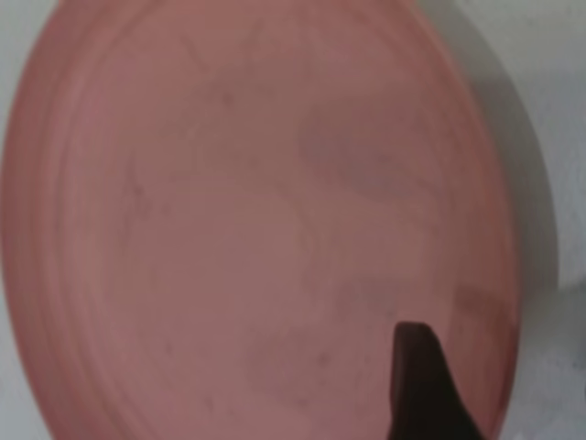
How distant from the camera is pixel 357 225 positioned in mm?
156

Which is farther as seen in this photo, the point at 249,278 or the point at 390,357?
the point at 249,278

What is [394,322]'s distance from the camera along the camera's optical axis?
153mm

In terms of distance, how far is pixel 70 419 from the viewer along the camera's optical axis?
0.222 metres

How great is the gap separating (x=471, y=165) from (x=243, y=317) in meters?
0.086

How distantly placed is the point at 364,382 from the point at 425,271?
0.038 metres

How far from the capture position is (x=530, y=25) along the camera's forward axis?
0.134 metres

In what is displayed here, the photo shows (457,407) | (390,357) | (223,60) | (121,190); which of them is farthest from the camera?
(121,190)

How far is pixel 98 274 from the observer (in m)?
0.219

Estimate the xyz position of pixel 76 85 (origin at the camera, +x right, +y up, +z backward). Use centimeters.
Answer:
(-8.2, 5.4, -21.7)

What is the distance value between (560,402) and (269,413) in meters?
0.085

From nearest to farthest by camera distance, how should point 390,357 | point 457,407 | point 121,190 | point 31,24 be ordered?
point 457,407
point 390,357
point 121,190
point 31,24

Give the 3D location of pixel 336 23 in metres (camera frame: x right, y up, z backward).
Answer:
(0.013, 0.055, -0.154)

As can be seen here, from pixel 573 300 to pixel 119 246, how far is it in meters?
0.153

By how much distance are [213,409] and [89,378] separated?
2.41 inches

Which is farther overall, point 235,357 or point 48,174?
point 48,174

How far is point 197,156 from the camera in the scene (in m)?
0.187

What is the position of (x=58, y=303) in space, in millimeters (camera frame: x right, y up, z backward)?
(-93, -32, -228)

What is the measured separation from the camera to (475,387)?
14.3cm

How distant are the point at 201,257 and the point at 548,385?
0.360ft

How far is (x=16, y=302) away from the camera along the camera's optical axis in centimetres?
23.3

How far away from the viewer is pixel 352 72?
0.154 meters

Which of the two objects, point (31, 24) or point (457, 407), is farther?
point (31, 24)
